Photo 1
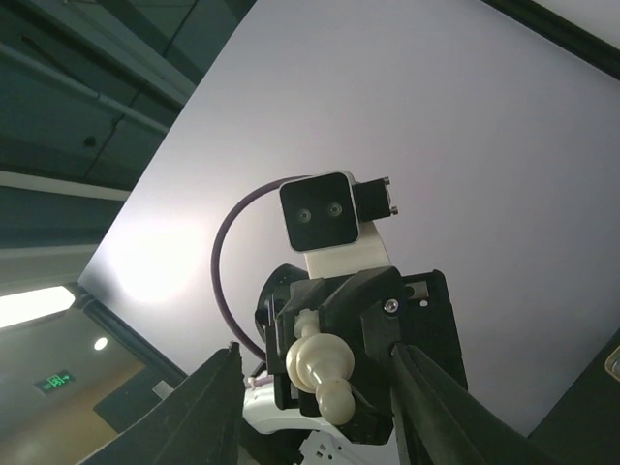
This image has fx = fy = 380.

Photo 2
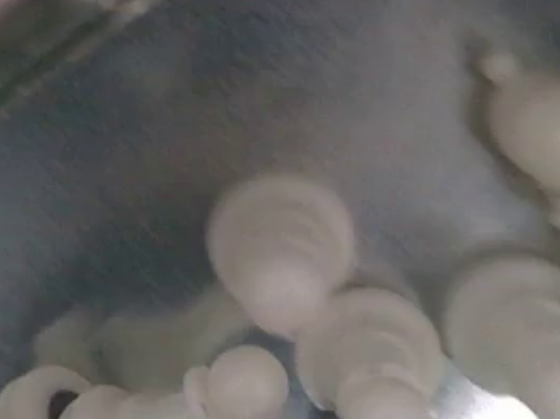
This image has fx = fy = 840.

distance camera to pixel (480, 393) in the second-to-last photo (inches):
29.3
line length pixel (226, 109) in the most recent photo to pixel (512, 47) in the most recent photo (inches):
1.3
